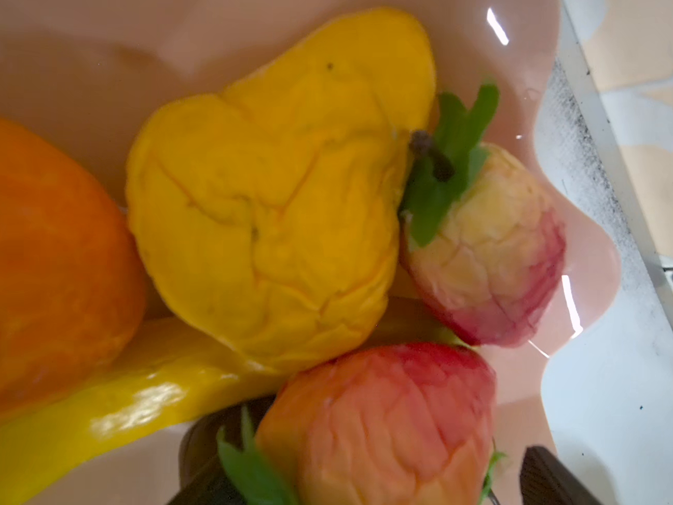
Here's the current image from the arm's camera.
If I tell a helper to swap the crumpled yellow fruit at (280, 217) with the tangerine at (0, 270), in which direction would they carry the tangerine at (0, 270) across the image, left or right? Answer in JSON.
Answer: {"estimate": "right"}
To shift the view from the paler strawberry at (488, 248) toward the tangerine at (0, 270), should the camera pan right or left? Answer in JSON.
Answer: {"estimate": "left"}
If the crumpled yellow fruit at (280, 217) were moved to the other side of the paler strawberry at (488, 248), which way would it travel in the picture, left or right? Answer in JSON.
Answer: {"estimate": "right"}
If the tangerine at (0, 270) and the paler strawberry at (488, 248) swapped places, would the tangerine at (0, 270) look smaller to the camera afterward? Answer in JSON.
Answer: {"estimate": "yes"}
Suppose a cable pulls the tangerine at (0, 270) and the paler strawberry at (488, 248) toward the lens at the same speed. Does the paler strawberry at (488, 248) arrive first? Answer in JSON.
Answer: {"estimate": "no"}
